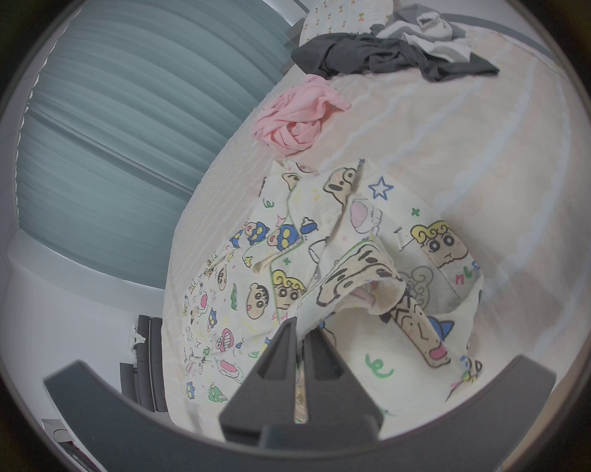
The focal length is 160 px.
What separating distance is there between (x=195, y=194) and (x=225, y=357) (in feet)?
3.727

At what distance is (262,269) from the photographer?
22.4cm

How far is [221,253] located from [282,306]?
0.219m

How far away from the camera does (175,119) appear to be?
0.863 meters

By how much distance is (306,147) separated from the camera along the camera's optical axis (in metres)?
0.267

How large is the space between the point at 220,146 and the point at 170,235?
108.3 cm

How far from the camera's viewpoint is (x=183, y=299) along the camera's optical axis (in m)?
0.442

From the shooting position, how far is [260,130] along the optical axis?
0.323m

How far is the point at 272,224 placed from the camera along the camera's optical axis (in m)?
0.247

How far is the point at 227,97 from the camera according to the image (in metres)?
0.928

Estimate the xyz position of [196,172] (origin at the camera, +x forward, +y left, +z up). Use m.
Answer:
(1.207, 0.866, 0.556)

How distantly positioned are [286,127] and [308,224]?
193mm

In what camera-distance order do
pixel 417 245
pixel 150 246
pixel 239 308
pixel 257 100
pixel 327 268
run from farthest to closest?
pixel 150 246 → pixel 257 100 → pixel 239 308 → pixel 327 268 → pixel 417 245

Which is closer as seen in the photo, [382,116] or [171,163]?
[382,116]

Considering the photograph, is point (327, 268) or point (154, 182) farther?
point (154, 182)

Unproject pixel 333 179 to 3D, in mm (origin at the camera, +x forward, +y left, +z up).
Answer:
(159, -41, 59)

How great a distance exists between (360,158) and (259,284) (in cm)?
22.0

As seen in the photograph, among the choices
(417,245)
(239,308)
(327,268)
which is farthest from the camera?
(239,308)

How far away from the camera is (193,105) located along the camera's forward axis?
861 millimetres

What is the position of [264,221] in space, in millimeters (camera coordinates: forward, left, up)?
(258, 50, 24)

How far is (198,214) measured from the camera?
71.4 cm

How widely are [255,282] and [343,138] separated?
0.256 meters

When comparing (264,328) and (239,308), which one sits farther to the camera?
(239,308)
